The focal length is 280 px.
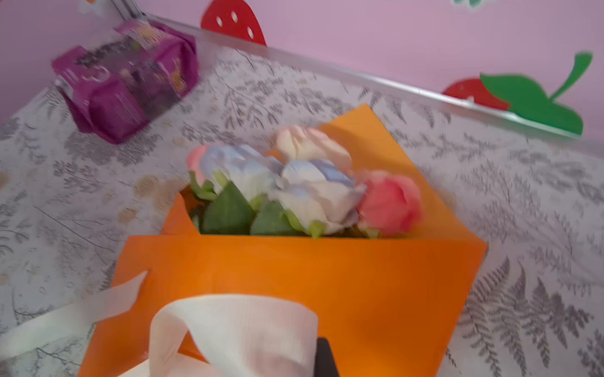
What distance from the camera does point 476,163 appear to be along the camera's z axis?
0.284 m

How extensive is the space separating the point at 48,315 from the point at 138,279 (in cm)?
10.7

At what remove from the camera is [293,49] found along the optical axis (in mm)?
449

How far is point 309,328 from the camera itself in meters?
0.090

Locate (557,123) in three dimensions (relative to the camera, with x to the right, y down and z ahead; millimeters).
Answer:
(280, -67, 300)

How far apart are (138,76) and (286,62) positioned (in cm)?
19.7

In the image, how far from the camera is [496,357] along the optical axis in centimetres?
20.3

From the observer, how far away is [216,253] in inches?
8.80

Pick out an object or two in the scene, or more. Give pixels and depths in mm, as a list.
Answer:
- purple snack packet (129, 76): 367 mm

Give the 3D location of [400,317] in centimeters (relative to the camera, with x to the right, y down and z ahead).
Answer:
(6.7, 8.2, 18.8)

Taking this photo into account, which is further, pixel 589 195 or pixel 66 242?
pixel 66 242

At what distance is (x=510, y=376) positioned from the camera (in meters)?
0.196

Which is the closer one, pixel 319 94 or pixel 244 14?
pixel 319 94

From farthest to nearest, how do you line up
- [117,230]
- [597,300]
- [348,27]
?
[348,27] > [117,230] > [597,300]

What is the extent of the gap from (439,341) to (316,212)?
115mm

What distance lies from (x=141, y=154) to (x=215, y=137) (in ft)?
0.333

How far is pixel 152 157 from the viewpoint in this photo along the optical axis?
0.376 meters

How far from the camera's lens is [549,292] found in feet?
0.710
